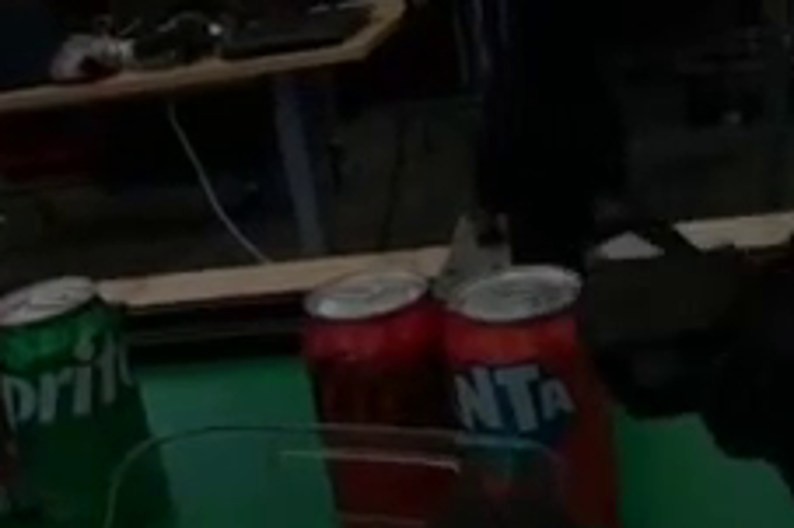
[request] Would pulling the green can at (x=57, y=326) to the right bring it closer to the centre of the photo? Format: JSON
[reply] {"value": "yes"}
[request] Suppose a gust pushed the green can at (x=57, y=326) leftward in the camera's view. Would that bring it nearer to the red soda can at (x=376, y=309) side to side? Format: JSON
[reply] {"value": "no"}
